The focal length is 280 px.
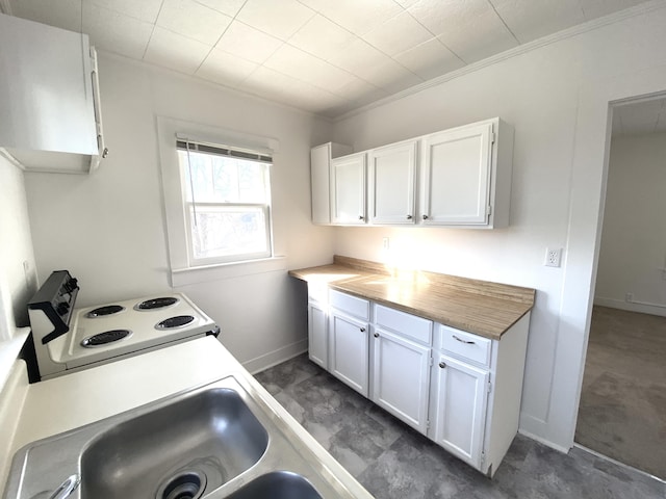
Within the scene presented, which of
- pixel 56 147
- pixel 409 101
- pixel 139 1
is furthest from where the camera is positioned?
pixel 409 101

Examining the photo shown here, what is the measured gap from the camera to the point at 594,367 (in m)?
2.61

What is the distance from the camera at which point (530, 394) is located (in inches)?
72.1

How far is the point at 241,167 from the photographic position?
95.7 inches

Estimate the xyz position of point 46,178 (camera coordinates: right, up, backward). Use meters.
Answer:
(-1.66, 0.41, -1.62)

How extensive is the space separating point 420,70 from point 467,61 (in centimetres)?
30

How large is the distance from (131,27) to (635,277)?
6.18 m

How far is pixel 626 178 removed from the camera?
397 cm

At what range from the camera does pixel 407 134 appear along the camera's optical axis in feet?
7.75

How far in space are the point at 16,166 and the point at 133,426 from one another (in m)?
1.51

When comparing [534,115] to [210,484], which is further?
[534,115]

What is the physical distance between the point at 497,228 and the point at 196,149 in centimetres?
218

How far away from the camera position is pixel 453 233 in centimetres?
213

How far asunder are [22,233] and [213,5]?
1.48 meters

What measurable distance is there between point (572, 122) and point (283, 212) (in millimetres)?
2173

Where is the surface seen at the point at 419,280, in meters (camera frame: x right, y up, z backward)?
(0.73, -0.26, -2.35)

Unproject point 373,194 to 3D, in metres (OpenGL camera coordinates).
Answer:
(0.33, 0.45, -2.28)

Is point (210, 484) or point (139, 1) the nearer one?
point (210, 484)

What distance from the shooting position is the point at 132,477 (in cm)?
84

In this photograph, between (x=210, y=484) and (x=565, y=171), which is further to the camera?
(x=565, y=171)

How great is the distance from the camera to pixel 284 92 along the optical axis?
7.59 feet

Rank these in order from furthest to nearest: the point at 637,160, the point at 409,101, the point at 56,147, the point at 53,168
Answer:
1. the point at 637,160
2. the point at 409,101
3. the point at 53,168
4. the point at 56,147

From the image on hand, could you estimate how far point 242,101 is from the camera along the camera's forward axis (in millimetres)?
2340
